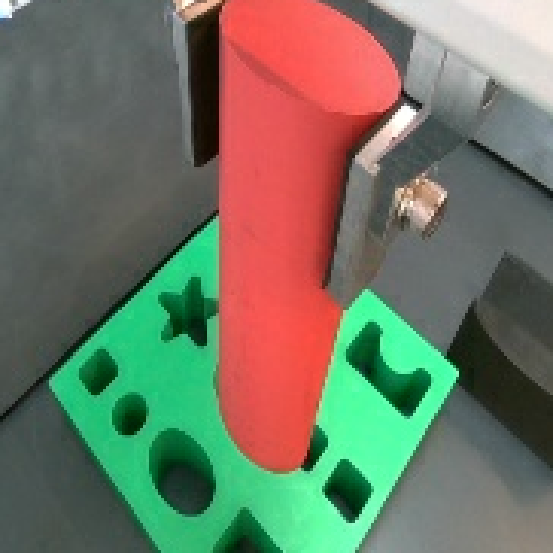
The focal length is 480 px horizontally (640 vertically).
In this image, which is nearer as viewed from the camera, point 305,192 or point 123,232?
point 305,192

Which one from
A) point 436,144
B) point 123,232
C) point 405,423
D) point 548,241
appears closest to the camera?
point 436,144

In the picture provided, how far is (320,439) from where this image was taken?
1.186 ft

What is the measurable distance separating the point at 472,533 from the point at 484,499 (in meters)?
0.025

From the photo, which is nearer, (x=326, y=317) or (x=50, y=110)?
(x=326, y=317)

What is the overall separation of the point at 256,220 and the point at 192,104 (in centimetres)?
3.5

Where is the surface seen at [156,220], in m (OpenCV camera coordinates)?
(-0.122, -0.042, 0.477)

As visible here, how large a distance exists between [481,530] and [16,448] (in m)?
0.381

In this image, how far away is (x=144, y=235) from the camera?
18.43 inches

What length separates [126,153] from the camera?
1.481ft

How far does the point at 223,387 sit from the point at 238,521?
0.154 metres

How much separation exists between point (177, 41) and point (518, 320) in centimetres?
41.2

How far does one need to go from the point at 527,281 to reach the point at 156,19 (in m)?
0.399

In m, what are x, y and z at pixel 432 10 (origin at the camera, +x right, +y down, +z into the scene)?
(0.024, -0.031, 0.076)

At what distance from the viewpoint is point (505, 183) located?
0.566 metres

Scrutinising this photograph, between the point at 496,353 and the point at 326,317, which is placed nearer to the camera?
the point at 326,317

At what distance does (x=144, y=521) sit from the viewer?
0.314m

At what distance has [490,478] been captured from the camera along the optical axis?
0.396 meters

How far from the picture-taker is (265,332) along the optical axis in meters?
0.169

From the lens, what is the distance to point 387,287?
48.4 centimetres

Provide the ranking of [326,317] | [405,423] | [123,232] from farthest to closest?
[123,232], [405,423], [326,317]

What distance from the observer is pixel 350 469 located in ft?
1.147

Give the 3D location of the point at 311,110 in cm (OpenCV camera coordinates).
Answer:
(0.9, -3.1, 12.0)
